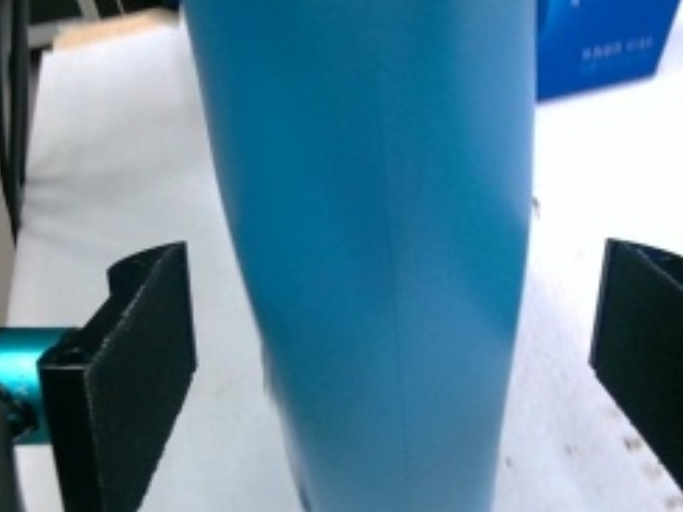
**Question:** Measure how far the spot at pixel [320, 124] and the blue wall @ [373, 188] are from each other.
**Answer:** Around 13 mm, point to point.

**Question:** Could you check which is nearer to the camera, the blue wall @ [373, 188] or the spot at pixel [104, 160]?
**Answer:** It's the blue wall @ [373, 188].

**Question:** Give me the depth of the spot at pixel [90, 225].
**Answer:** Roughly 321 mm from the viewpoint.

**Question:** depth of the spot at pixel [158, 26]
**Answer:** It's 497 mm away.

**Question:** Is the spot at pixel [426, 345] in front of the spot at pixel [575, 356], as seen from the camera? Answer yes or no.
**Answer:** yes

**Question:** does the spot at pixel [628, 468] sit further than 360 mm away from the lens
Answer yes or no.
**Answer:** no

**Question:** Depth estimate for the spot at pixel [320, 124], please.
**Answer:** I'd say 87 mm.

